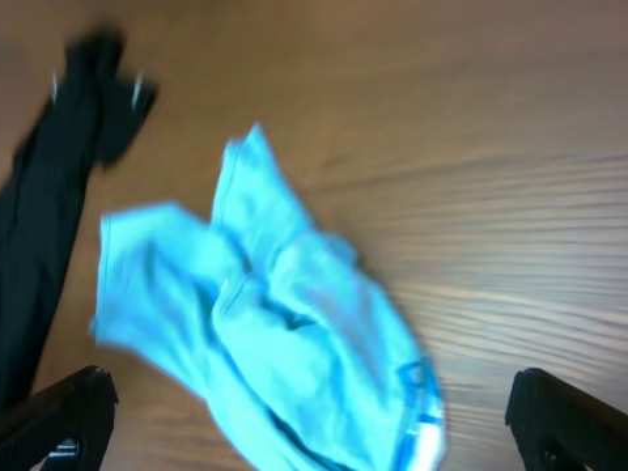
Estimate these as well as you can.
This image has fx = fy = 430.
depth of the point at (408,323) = 363mm.
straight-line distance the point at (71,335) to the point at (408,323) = 452mm.
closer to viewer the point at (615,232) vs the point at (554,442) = The point at (554,442).
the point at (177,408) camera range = 452mm.
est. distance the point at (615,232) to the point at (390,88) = 238mm.
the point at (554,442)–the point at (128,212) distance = 569mm.
